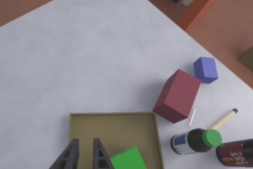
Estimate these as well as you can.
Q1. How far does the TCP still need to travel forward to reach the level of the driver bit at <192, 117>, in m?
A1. 0.320 m

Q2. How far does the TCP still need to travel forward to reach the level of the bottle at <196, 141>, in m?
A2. 0.194 m

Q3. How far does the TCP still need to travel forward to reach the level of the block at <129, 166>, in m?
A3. 0.177 m

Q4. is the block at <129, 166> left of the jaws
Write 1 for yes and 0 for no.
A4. 0

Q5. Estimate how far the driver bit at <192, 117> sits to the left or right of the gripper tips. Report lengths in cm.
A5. 25.8 cm right

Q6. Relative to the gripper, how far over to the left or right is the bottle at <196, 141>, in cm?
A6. 20.2 cm right

